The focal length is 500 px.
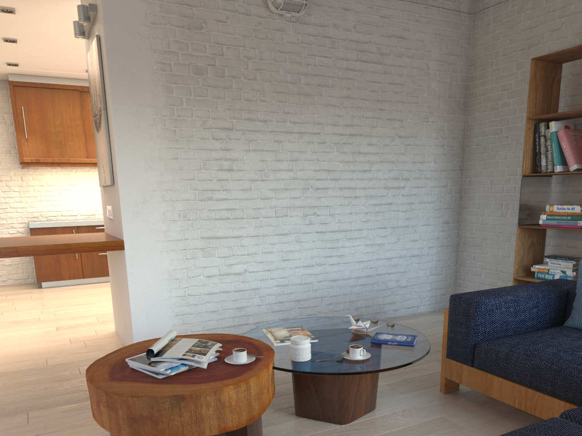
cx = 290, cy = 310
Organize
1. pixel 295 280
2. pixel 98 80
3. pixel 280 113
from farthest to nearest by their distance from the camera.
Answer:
pixel 295 280
pixel 280 113
pixel 98 80

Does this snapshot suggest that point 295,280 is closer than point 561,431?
No

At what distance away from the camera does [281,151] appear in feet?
13.2

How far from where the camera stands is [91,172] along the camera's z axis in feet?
24.5

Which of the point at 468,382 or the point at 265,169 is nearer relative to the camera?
the point at 468,382

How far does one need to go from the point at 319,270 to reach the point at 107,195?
189 centimetres

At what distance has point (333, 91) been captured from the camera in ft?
13.6

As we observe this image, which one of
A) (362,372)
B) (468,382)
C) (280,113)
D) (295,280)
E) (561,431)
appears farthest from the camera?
(295,280)

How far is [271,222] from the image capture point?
4.10 metres

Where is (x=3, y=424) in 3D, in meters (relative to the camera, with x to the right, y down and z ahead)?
(-1.61, 0.64, 2.76)

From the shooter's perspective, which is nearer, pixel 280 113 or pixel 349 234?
pixel 280 113

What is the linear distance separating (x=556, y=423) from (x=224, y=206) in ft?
9.40

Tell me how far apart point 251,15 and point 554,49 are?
244 cm

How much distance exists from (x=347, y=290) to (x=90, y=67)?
2.78 metres

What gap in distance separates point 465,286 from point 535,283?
206 centimetres

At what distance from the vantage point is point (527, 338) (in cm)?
273

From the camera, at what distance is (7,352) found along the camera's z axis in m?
4.07

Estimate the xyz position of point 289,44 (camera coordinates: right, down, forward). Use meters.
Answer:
(-0.01, -2.08, 3.88)

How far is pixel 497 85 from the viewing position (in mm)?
4507

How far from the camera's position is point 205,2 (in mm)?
3538

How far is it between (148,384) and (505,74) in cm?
419

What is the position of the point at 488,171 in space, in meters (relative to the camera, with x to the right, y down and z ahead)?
(1.88, -1.32, 4.70)

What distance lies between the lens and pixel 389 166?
4.54 meters
